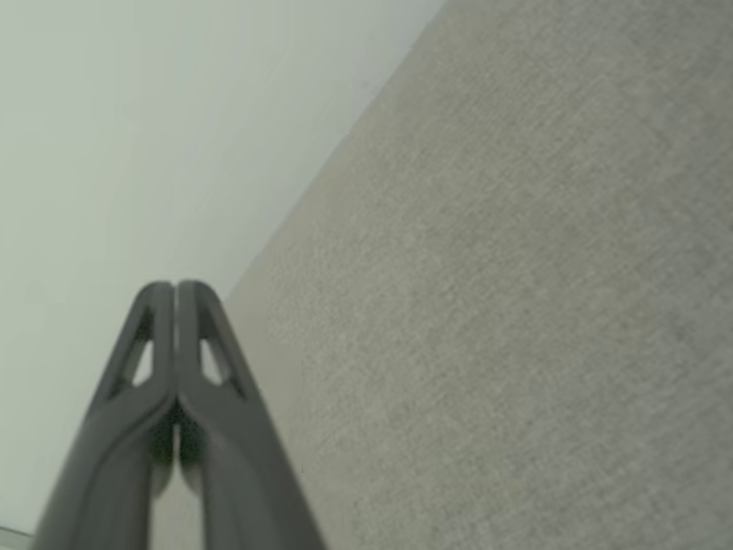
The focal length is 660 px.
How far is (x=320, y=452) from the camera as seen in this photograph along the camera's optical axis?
30.7 centimetres

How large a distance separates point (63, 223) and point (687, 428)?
0.62 m

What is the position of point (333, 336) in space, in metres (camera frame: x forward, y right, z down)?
(0.338, -0.017, 0.031)

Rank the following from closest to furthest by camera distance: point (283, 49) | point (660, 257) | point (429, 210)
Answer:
point (660, 257)
point (429, 210)
point (283, 49)

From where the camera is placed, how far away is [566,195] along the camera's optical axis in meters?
0.25

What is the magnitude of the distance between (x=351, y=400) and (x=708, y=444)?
0.15 m

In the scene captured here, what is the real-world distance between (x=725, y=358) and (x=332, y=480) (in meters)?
0.16

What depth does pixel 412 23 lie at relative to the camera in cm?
58.8

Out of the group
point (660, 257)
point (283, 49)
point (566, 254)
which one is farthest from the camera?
point (283, 49)

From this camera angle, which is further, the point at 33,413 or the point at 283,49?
the point at 33,413

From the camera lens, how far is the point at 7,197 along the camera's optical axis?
24.46 inches

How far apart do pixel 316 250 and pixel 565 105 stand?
17.6 cm

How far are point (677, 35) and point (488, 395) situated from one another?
13.1 centimetres

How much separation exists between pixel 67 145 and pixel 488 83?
1.461 feet

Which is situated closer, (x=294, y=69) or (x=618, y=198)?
(x=618, y=198)

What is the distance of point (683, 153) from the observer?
0.22 m

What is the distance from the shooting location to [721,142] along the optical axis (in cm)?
21.1

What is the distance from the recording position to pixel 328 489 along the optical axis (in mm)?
292

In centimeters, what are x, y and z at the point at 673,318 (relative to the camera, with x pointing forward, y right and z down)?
(20.3, 7.9, 1.1)

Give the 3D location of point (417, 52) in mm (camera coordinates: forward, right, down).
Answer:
(398, 28, -129)

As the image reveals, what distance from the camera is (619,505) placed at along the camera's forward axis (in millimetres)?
195

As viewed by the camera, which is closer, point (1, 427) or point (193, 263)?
point (193, 263)

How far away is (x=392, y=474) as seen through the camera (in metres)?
0.27
